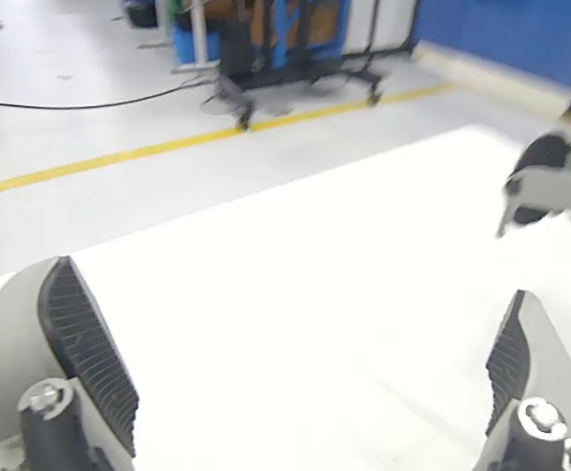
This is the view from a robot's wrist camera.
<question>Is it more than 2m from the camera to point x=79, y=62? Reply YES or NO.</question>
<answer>YES</answer>
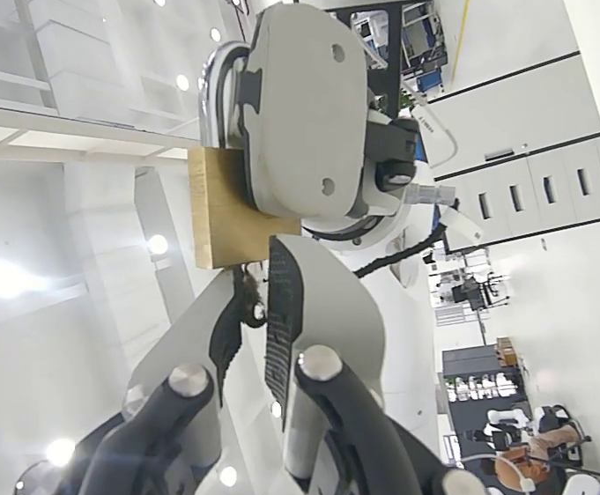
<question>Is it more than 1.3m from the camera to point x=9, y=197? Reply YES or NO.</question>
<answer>YES</answer>
